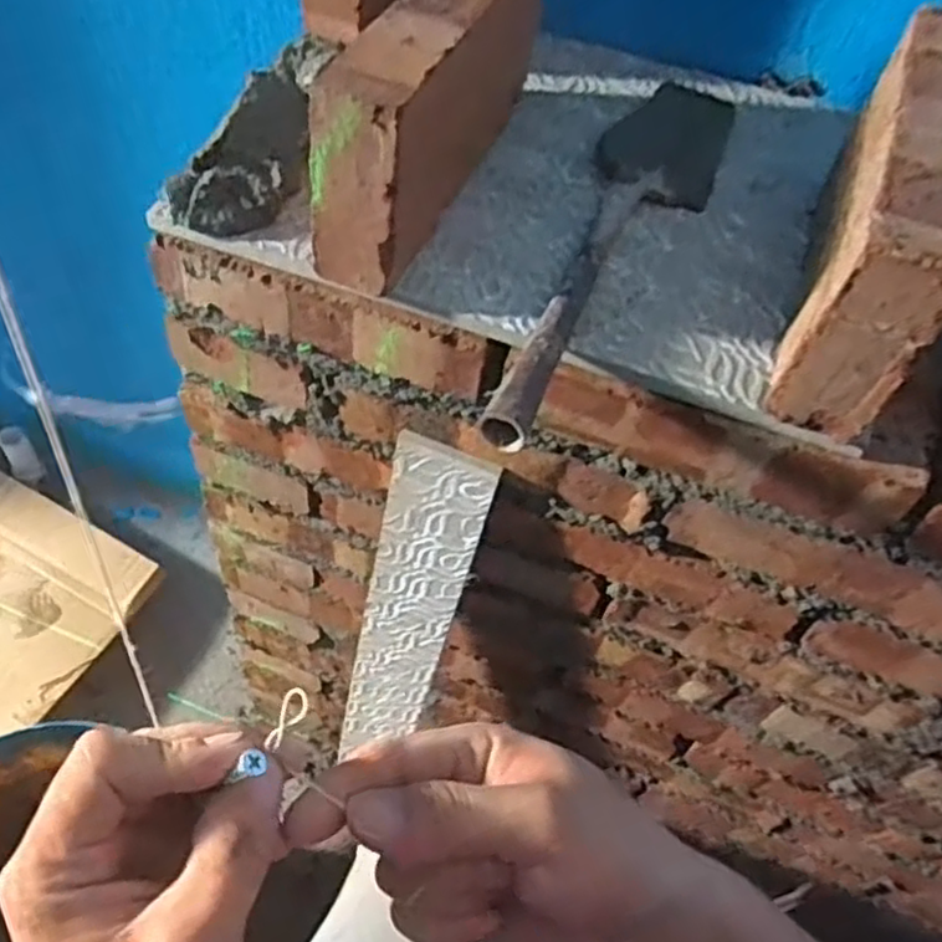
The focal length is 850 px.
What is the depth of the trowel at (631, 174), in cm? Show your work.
Edges: (677, 83), (520, 449)
Actual size: about 22.2 cm
Size in pixels = sqrt((677 - 520)^2 + (449 - 83)^2) = 398 px
Depth = focal length * actual size / size in pixels = 850 * 22.2 / 398 = 47.4 cm
